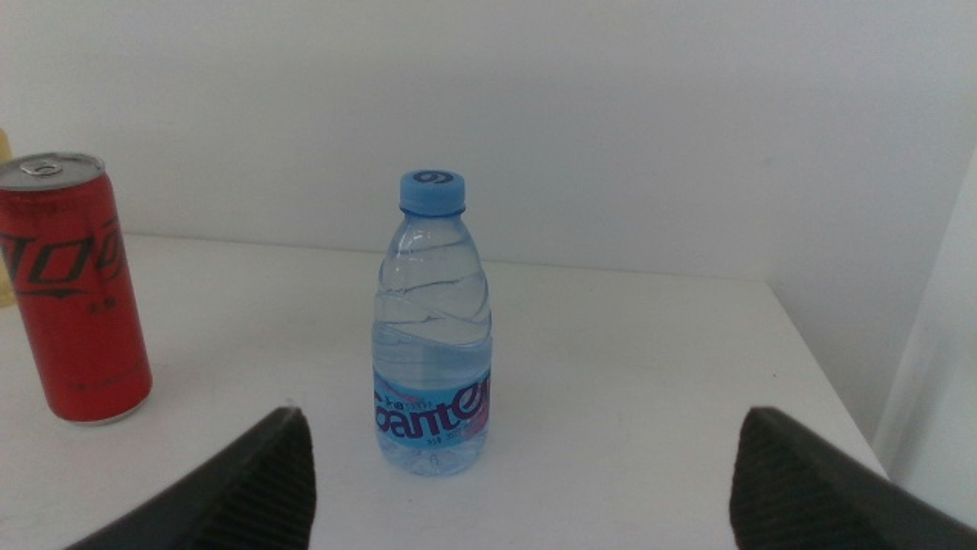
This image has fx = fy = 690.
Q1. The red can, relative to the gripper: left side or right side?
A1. Left!

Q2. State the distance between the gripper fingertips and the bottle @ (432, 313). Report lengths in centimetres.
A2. It measures 22 cm.

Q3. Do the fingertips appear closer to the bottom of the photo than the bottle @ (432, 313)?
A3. Yes.

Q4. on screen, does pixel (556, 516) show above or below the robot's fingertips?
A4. In the photo, pixel (556, 516) is below the robot's fingertips.

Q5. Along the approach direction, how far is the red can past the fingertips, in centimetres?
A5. Estimated 24 cm.

